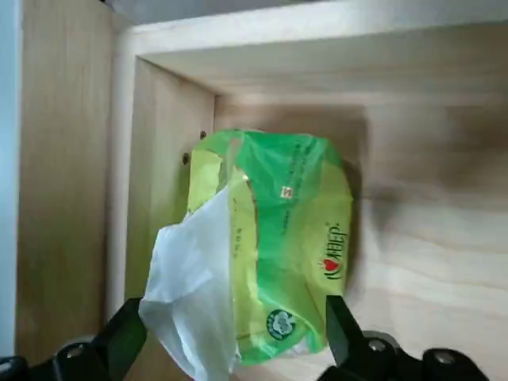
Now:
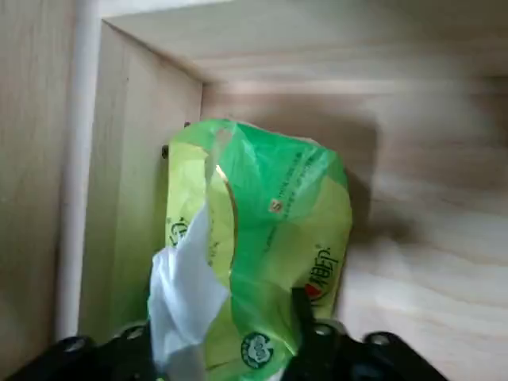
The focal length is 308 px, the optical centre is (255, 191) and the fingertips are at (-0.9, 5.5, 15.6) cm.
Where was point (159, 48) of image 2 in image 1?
[181, 73]
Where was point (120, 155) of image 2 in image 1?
[151, 165]
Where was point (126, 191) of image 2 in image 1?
[156, 194]
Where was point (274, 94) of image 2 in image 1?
[276, 104]
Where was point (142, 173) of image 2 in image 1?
[168, 177]
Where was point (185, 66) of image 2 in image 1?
[201, 84]
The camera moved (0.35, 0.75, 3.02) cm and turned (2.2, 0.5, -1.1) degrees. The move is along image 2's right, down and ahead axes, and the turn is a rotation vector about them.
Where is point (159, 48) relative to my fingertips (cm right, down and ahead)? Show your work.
Same point in image 1: (181, 73)
Lens distortion: small
With the camera's turn undone = (181, 73) rotated by (-2.2, -0.5, 1.1) degrees = (181, 85)
Disparity in y = 85 - 48 = 37 px
Pixels from centre = 85 - 191 = -106 px
Depth = (focal length * move down - pixels from centre * move ahead) / disparity = (308 * 0.75 - (-106) * 3.02) / 37 = (231 - (-320.12)) / 37 = 551.12 / 37 = 14.9 cm
Right of the camera = (x - centre x) * depth / focal length = (159 - 255) * 14.9 / 308 = -4.6 cm
Down from the camera = (y - centre y) * depth / focal length = (48 - 191) * 14.9 / 308 = -6.9 cm
From the fingertips = (right, down, depth) - fingertips = (-4.6, -6.9, 14.9) - (-0.9, 5.5, 15.6) = (-3.7, -12.4, -0.7) cm
Is that point where the fingertips would close? no
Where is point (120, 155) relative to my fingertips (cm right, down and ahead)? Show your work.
Same point in image 1: (151, 165)
Lens distortion: small
With the camera's turn undone = (151, 165) rotated by (-2.2, -0.5, 1.1) degrees = (149, 175)
Disparity in x = 149 - 120 = 29 px
Pixels from centre = 149 - 255 = -106 px
Depth = (focal length * move right - pixels from centre * move ahead) / disparity = (308 * 0.35 - (-106) * 3.02) / 29 = (107.8 - (-320.12)) / 29 = 427.92 / 29 = 14.8 cm
Right of the camera = (x - centre x) * depth / focal length = (120 - 255) * 14.8 / 308 = -6.5 cm
Down from the camera = (y - centre y) * depth / focal length = (155 - 191) * 14.8 / 308 = -1.7 cm
From the fingertips = (right, down, depth) - fingertips = (-6.5, -1.7, 14.8) - (-0.9, 5.5, 15.6) = (-5.6, -7.2, -0.8) cm
Is that point where the fingertips would close? no
